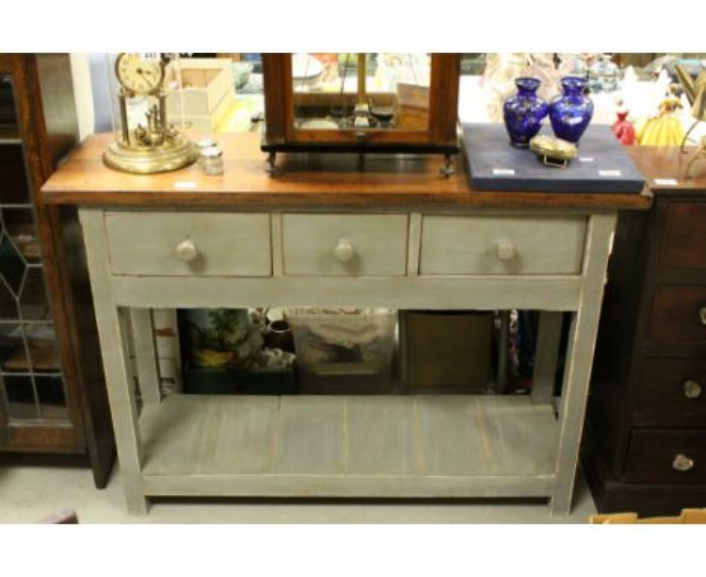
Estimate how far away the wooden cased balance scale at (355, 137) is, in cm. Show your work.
Edge pixels: (264, 103), (458, 103)
Real span ≈ 35.8 cm
Apparent span = 458 - 264 = 194 px
Focal length ≈ 820 px
Distance from the camera = focal length · real span / apparent span = 820 · 35.8 / 194 = 151.3 cm
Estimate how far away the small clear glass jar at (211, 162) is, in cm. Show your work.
Edge pixels: (211, 146), (211, 175)
Real span ≈ 5.6 cm
Apparent span = 175 - 146 = 29 px
Distance from the camera = focal length · real span / apparent span = 820 · 5.6 / 29 = 158.3 cm
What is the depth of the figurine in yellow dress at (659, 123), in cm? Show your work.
Edge pixels: (671, 89), (671, 146)
Real span ≈ 13.7 cm
Apparent span = 146 - 89 = 57 px
Distance from the camera = focal length · real span / apparent span = 820 · 13.7 / 57 = 197.1 cm
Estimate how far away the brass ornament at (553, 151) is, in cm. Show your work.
Edge pixels: (531, 139), (575, 157)
Real span ≈ 9.2 cm
Apparent span = √((575 - 531)² + (157 - 139)²) = 48 px
Distance from the camera = focal length · real span / apparent span = 820 · 9.2 / 48 = 157.2 cm
